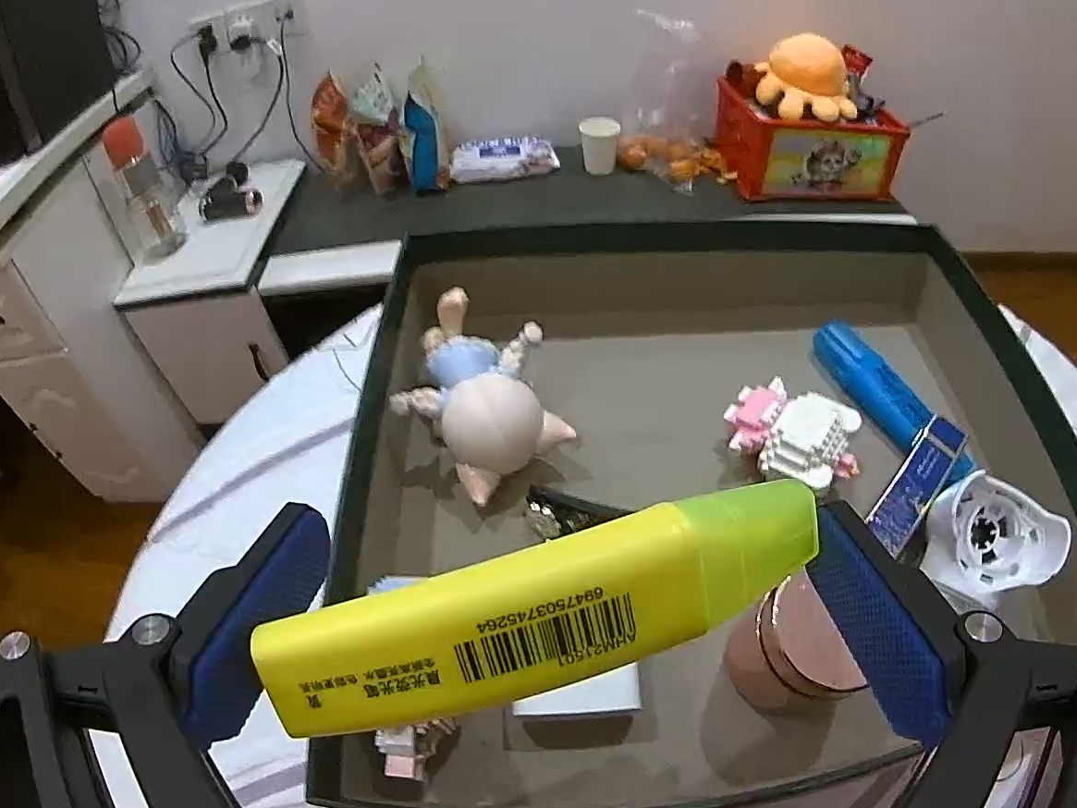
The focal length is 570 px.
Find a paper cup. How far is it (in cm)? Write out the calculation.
Position in the image: (600, 144)
Edges: (599, 116), (599, 175)
Size in the image = 175 - 116 = 59 px
Actual size ≈ 11.0 cm
Depth = focal length * actual size / size in the image = 570 * 11.0 / 59 = 106.3 cm
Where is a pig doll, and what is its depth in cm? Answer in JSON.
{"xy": [489, 419], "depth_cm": 20.7}
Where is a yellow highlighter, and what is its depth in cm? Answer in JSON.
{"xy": [531, 622], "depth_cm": 8.1}
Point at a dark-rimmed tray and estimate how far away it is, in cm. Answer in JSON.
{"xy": [669, 238], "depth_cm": 26.7}
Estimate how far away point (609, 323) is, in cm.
28.8
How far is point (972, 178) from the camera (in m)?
1.204
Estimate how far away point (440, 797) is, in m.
0.141
